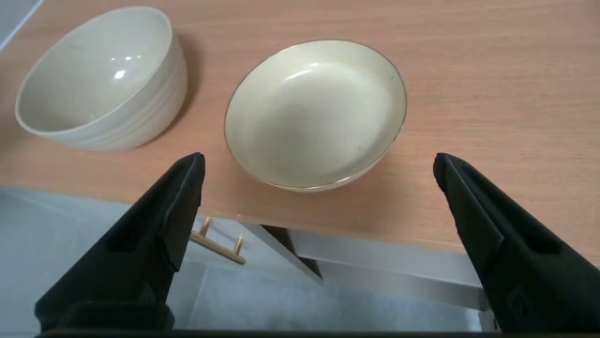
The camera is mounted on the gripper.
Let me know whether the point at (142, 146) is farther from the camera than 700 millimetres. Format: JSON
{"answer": false}
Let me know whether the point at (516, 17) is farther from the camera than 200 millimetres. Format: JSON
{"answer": true}
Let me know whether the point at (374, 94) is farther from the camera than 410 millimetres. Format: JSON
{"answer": false}
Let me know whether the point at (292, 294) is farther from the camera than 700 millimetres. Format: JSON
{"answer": true}
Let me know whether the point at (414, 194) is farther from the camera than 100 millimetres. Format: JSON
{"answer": true}
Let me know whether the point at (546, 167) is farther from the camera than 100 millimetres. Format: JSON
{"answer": true}
